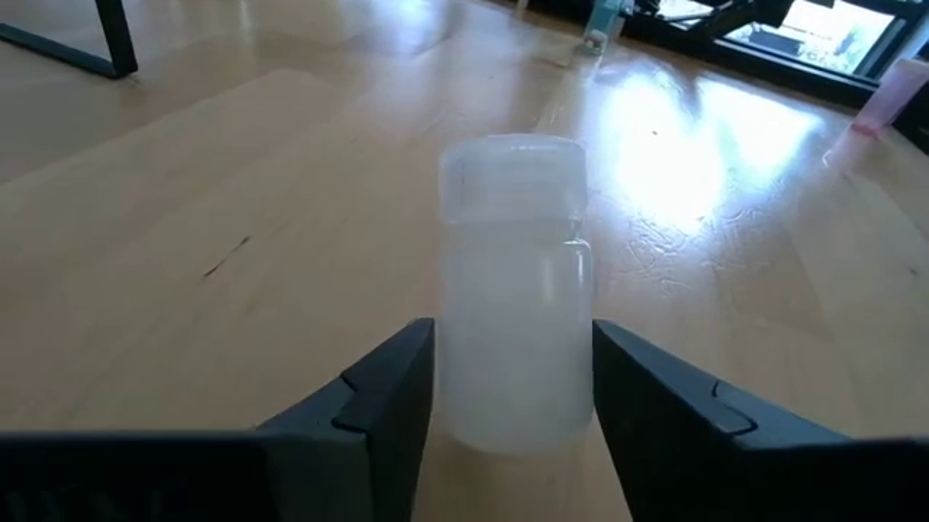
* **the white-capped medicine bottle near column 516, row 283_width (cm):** 3.1
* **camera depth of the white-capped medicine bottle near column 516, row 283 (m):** 0.087
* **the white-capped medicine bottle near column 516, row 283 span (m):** 0.061
